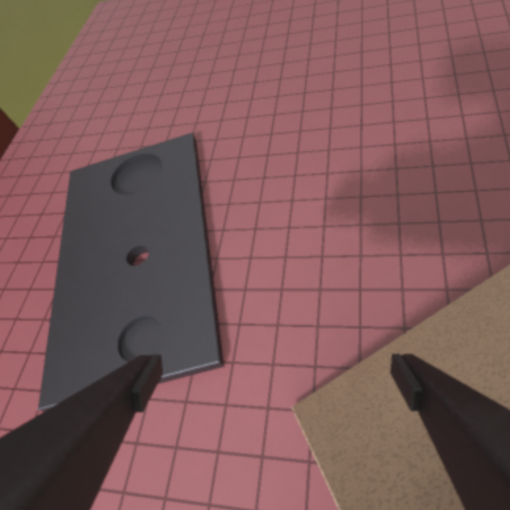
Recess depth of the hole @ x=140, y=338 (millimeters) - 5 millimetres
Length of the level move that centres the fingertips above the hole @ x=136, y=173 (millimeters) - 247 millimetres
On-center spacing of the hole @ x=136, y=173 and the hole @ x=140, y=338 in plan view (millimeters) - 153 millimetres
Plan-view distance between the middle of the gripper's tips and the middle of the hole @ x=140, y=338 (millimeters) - 121 millimetres
